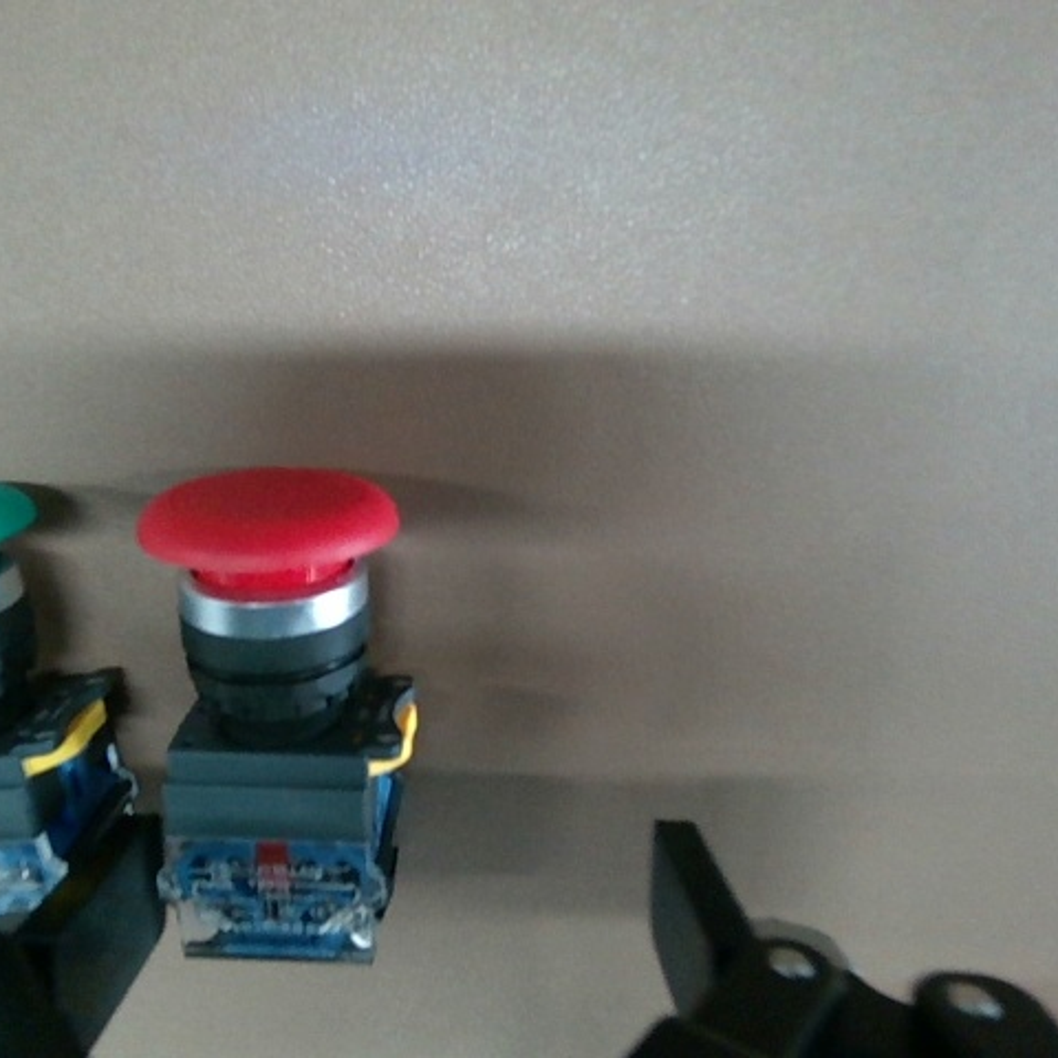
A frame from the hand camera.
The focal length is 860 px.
if the fingers only open to 88 millimetres, is the red button narrow enough for them? (yes/no)

yes

If the camera stays put, does the red button need to go right or left to end up horizontally centred?

right

